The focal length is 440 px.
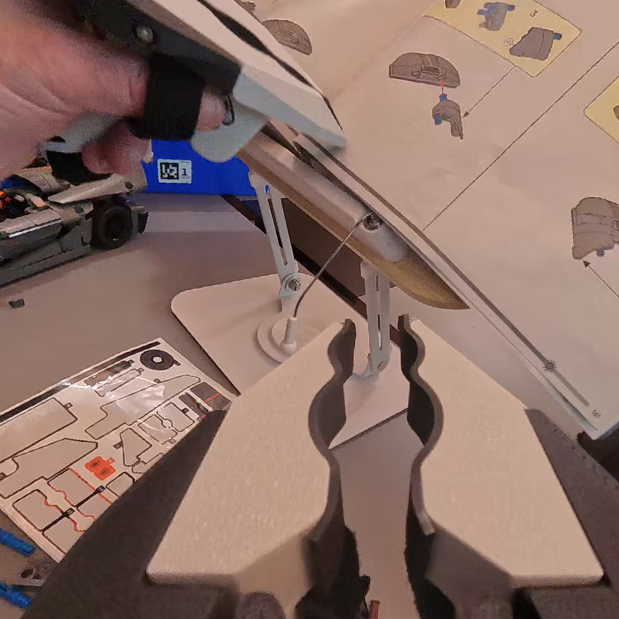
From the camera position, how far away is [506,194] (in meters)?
0.21

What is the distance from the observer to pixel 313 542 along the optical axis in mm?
65

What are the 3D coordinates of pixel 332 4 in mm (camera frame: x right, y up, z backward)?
(19, 186, -304)

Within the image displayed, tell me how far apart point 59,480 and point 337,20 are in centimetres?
32.4

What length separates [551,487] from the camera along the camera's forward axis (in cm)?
6.8

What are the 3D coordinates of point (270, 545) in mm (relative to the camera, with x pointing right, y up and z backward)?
(-6, -36, -64)

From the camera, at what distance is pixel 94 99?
0.22m

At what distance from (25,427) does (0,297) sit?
0.533 ft

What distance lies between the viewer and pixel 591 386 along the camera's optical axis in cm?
19.8

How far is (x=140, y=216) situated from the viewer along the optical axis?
0.53 metres

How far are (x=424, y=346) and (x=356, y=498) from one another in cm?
22.2

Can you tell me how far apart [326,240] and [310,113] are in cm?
39.7

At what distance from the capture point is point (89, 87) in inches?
8.30

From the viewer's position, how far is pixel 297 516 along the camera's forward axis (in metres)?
0.07

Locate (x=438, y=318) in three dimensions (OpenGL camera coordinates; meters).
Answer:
(0.158, -0.013, -0.517)

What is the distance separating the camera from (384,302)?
330mm
